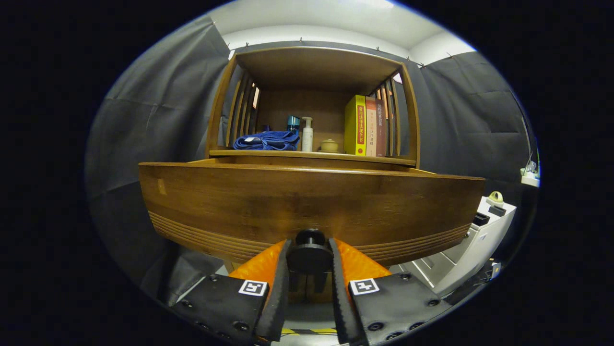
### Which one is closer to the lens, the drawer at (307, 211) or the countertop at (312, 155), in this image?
drawer

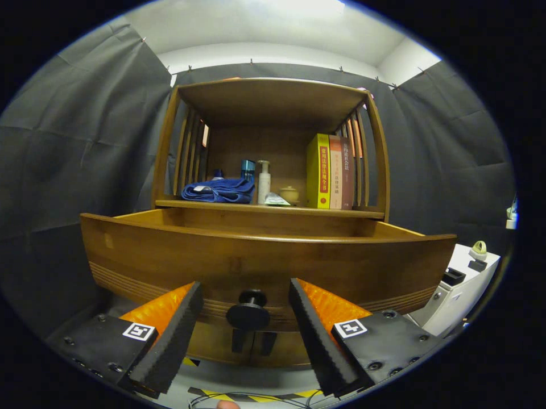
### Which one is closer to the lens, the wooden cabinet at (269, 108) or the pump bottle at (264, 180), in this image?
wooden cabinet

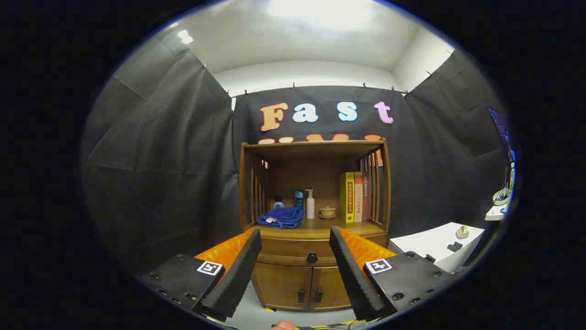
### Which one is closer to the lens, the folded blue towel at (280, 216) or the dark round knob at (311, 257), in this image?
dark round knob

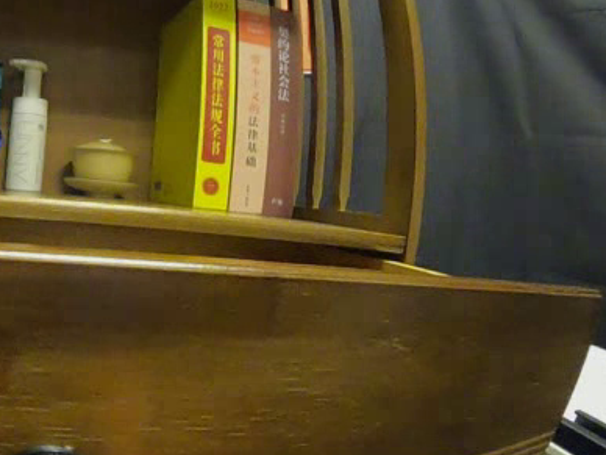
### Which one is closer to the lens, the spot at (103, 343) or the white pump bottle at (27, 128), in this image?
spot at (103, 343)

